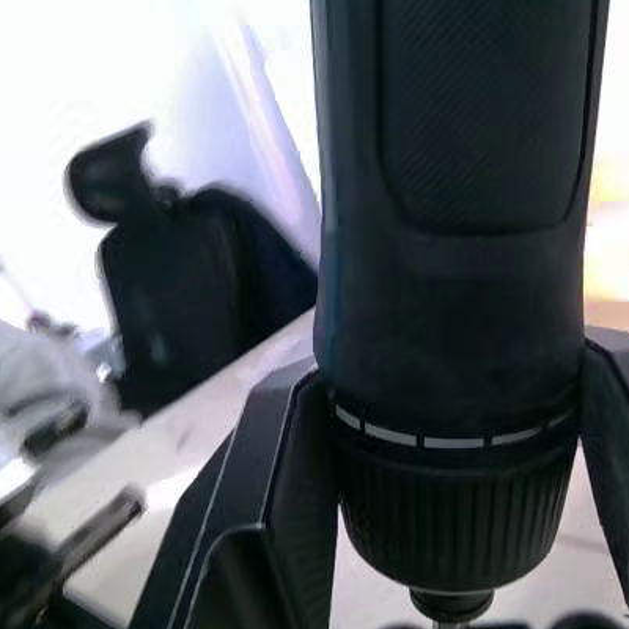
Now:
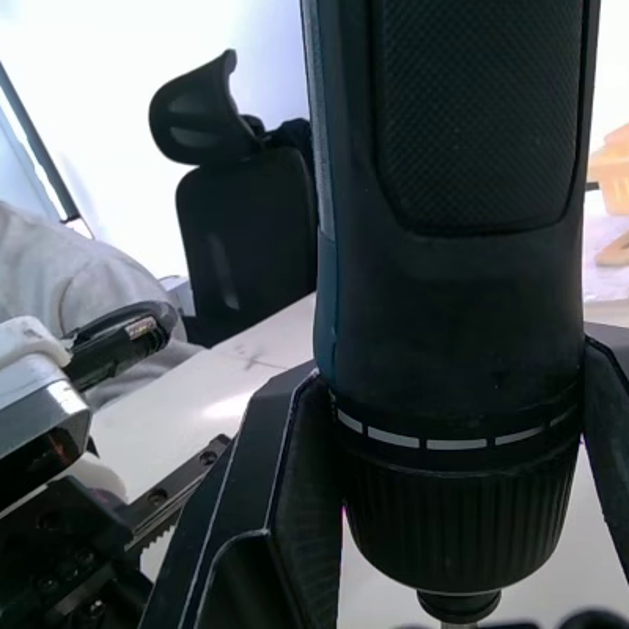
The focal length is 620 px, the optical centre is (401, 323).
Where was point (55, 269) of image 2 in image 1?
out of view
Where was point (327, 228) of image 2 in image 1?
on the gripper
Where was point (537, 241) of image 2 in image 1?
on the gripper
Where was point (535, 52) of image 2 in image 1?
on the gripper
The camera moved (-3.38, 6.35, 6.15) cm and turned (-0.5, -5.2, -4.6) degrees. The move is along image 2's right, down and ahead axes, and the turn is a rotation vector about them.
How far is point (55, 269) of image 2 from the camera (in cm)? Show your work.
Match in image 1: out of view, so can't triangulate
Estimated depth ≈ 82.0 cm
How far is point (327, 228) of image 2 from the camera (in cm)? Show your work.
Match in image 1: it moves with the camera, so can't triangulate
Estimated depth ≈ 7.5 cm
